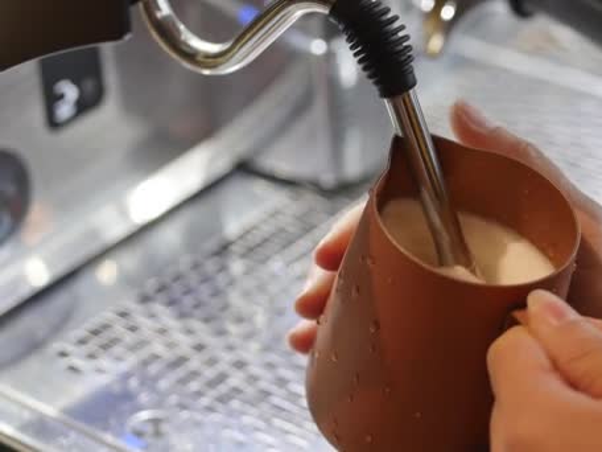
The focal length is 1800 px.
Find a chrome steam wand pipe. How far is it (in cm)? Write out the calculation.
Location: (431, 183)
Edges: (400, 95), (477, 275)
Size in pixels = sqrt((477 - 400)^2 + (275 - 95)^2) = 196 px
Physical size ≈ 7.8 cm
Depth = focal length * physical size / size in pixels = 1800 * 7.8 / 196 = 71.6 cm
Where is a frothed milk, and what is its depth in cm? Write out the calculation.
Location: (479, 238)
Edges: (382, 217), (552, 271)
Size in pixels = sqrt((552 - 382)^2 + (271 - 217)^2) = 178 px
Physical size ≈ 7.3 cm
Depth = focal length * physical size / size in pixels = 1800 * 7.3 / 178 = 73.8 cm
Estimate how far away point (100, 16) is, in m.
0.76
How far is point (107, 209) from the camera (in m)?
1.05
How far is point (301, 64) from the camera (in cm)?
104.9
